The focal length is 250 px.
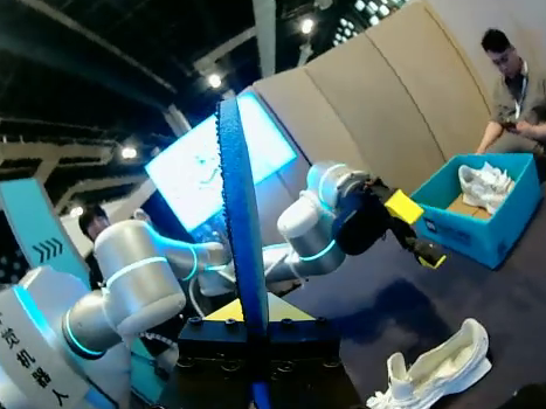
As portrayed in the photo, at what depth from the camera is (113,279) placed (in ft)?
1.067

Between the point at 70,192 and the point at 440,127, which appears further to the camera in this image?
the point at 70,192

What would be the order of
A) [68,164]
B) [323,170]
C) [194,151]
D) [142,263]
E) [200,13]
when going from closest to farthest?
[142,263]
[323,170]
[194,151]
[200,13]
[68,164]

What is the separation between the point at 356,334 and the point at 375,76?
2.381 metres

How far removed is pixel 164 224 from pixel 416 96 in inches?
114.99

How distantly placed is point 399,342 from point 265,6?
16.338 ft

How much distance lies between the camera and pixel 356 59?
207.0cm

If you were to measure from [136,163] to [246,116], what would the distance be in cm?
368.8

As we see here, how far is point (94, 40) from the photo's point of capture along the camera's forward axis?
7.149 ft

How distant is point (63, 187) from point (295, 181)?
15.316 ft

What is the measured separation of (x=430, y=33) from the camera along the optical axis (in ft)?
5.570

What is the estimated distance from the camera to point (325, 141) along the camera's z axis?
6.821 ft

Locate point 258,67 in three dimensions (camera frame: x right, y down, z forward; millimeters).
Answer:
(-267, -2914, 4640)

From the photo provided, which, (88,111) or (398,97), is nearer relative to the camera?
(398,97)

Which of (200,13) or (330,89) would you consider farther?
(200,13)

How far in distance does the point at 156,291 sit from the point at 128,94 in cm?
461.0

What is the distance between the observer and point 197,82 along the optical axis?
14.675ft

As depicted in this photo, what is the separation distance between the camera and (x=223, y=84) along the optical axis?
461.1 centimetres

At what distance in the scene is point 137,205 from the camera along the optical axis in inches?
90.85

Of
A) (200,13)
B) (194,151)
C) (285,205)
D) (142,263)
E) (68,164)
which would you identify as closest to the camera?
(142,263)

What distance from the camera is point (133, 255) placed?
0.348 meters

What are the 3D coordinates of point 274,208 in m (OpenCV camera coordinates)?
(0.010, 0.035, 2.103)

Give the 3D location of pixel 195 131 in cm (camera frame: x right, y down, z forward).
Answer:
(-59.3, -56.8, 178.3)
